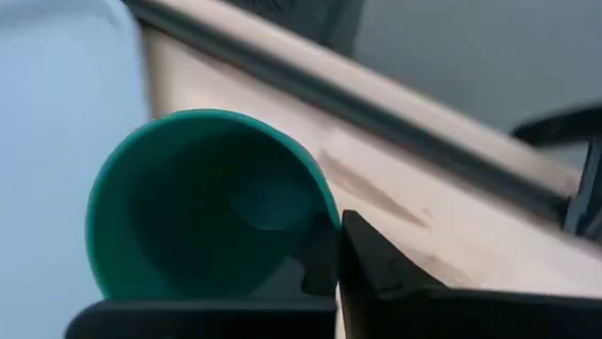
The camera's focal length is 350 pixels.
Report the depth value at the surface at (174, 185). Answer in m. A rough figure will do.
approx. 0.14 m
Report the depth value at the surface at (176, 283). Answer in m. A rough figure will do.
approx. 0.13 m
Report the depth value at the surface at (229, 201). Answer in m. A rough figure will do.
approx. 0.18 m
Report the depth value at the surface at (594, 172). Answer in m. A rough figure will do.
approx. 0.25 m
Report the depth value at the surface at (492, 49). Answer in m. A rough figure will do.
approx. 1.04 m
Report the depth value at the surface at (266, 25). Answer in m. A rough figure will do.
approx. 0.30 m
